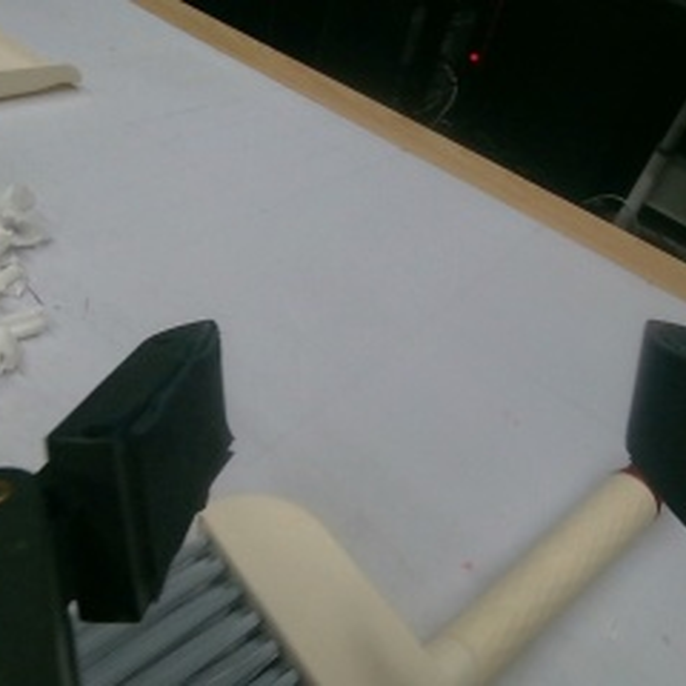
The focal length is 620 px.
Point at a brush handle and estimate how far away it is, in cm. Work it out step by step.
Pixel: (484, 638)
Opposite edges: (523, 560), (564, 604)
Apparent size = sqrt((564 - 523)^2 + (604 - 560)^2) = 60 px
Physical size: about 2.0 cm
Distance = focal length * physical size / apparent size = 620 * 2.0 / 60 = 20.7 cm
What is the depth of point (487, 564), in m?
0.223
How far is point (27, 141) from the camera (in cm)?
35.6
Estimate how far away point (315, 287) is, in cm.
31.8
